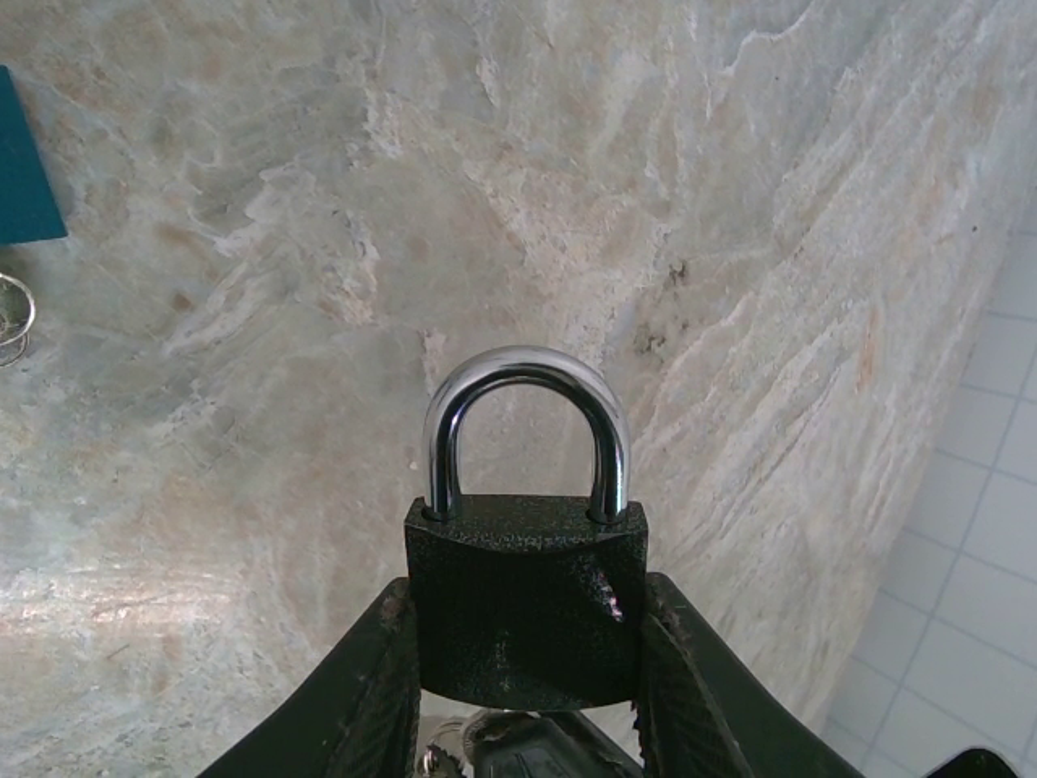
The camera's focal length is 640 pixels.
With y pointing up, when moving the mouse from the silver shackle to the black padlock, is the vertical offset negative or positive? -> negative
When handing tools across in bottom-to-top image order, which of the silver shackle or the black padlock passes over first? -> the black padlock
